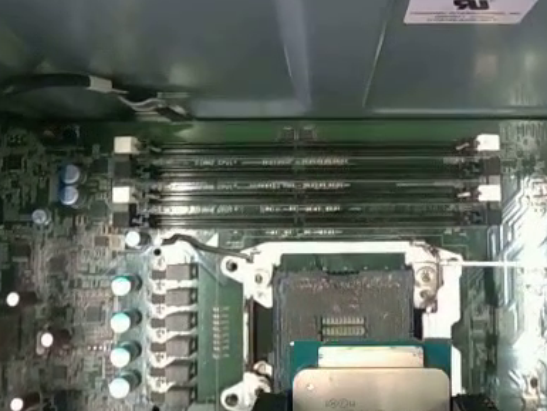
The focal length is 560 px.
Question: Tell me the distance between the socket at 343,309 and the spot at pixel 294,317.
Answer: I get 2.1 centimetres.

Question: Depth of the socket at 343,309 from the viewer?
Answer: That's 23.7 centimetres.

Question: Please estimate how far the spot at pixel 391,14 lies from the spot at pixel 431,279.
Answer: 12.7 centimetres

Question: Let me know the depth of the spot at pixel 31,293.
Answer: 25.1 centimetres or so.

